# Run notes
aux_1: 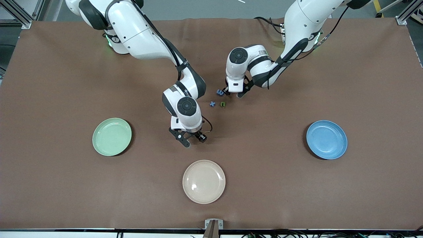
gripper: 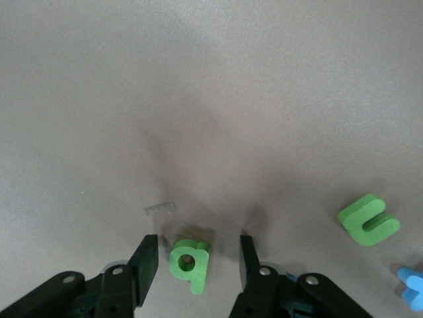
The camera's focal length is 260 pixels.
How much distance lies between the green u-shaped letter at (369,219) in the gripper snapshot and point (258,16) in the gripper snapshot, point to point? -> distance from the green u-shaped letter at (369,219) in the gripper snapshot to point (258,16) in the gripper snapshot is roughly 4.9 inches
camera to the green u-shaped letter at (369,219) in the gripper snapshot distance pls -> In camera coordinates, the green u-shaped letter at (369,219) in the gripper snapshot has a depth of 5.7 inches.
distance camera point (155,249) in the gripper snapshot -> The photo places point (155,249) in the gripper snapshot at a depth of 6.1 inches.
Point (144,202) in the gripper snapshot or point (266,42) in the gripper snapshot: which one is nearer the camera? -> Between point (144,202) in the gripper snapshot and point (266,42) in the gripper snapshot, the one that comes first in depth is point (266,42) in the gripper snapshot.
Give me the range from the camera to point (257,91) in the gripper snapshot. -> The estimated depth of point (257,91) in the gripper snapshot from the camera is 5.3 inches.
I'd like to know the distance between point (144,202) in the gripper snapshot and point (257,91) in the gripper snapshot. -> The 3D distance between point (144,202) in the gripper snapshot and point (257,91) in the gripper snapshot comes to 3.6 inches.
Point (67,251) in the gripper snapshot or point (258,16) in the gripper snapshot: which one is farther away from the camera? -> Of point (67,251) in the gripper snapshot and point (258,16) in the gripper snapshot, the one farther from the camera is point (67,251) in the gripper snapshot.
